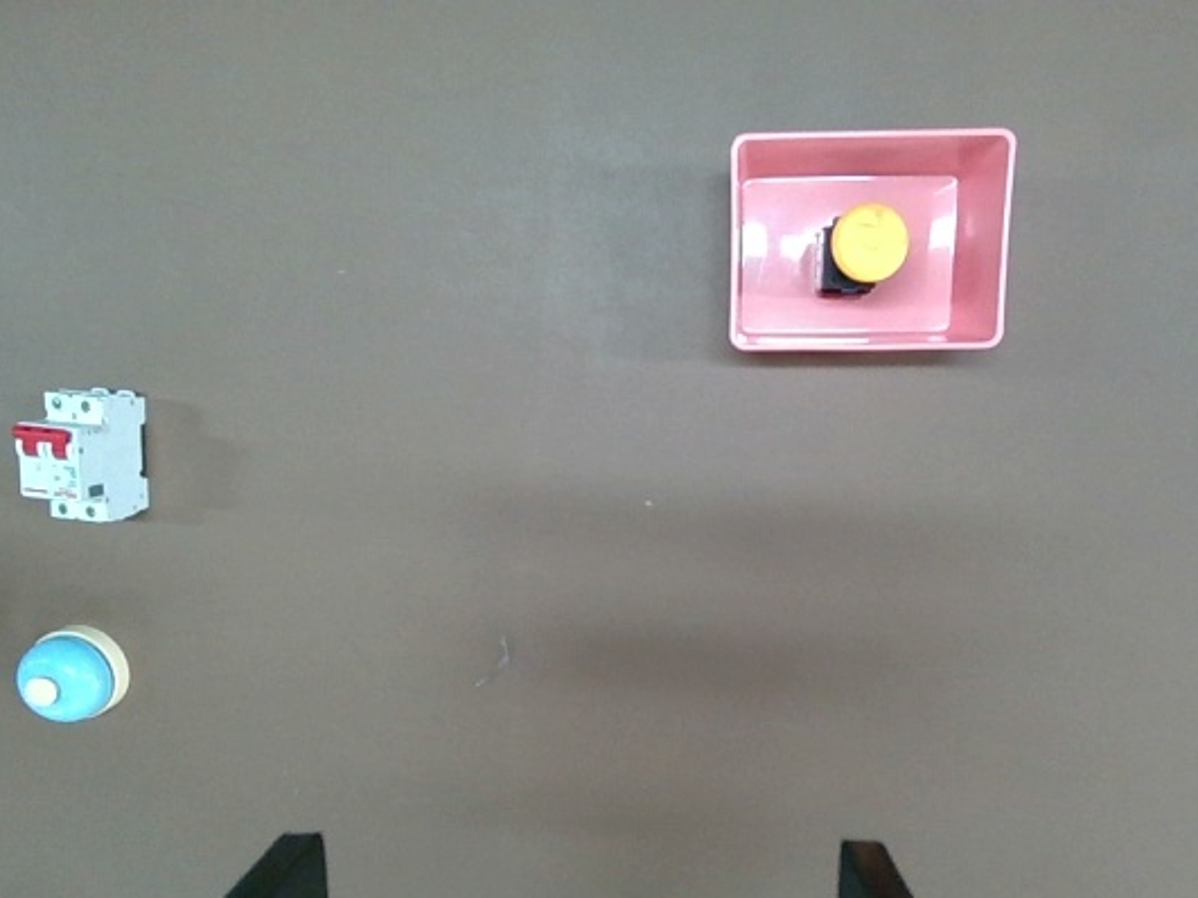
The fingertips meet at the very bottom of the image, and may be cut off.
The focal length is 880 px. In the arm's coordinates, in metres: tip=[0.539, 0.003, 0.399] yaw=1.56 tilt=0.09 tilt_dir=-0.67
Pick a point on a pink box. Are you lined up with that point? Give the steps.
Pink box: pixel (795, 179)
Where the gripper would land: (661, 519)
Error right in the image ~ 0.080 m
Error up in the image ~ 0.202 m
Image right, in the arm's axes = (cos(yaw), sin(yaw)) = (cos(1.56), sin(1.56)) = (0.011, 1.000)
Image up, in the arm's axes = (-sin(yaw), cos(yaw)) = (-1.000, 0.011)
Move = error right * image right + error up * image up = 0.080 * (0.011, 1.000) + 0.202 * (-1.000, 0.011) = (-0.201, 0.082) m
New position = tip + move = (0.539, 0.003) + (-0.201, 0.082) = (0.338, 0.085) m
Distance to move = sqrt((-0.201)**2 + 0.082**2) = 0.217 m
Lined up (within 0.02 m)? 0.217 >= 0.02, so no
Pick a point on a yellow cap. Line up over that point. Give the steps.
Yellow cap: pixel (871, 235)
Where the gripper would land: (661, 519)
Error right in the image ~ 0.110 m
Error up in the image ~ 0.159 m
Image right, in the arm's axes = (cos(yaw), sin(yaw)) = (cos(1.56), sin(1.56)) = (0.011, 1.000)
Image up, in the arm's axes = (-sin(yaw), cos(yaw)) = (-1.000, 0.011)
Move = error right * image right + error up * image up = 0.110 * (0.011, 1.000) + 0.159 * (-1.000, 0.011) = (-0.158, 0.112) m
New position = tip + move = (0.539, 0.003) + (-0.158, 0.112) = (0.381, 0.115) m
Distance to move = sqrt((-0.158)**2 + 0.112**2) = 0.194 m
Already lined up (within 0.02 m)? 0.194 >= 0.02, so no
